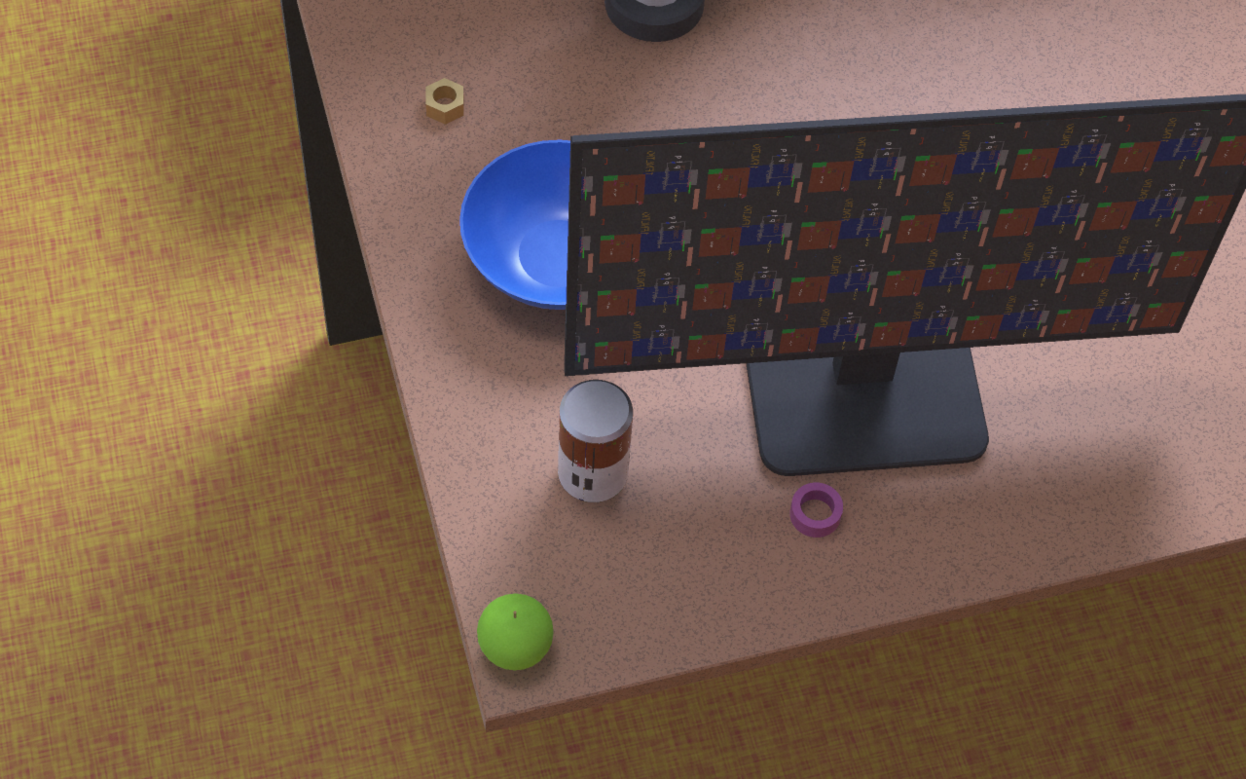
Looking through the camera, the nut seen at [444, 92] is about 2.4 m away.
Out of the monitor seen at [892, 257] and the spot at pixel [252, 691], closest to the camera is the monitor seen at [892, 257].
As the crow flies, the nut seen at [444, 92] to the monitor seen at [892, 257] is 0.6 m.
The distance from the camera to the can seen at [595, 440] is 2.1 m.
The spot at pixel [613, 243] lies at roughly 2.0 m from the camera.
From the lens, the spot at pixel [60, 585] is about 3.0 m away.
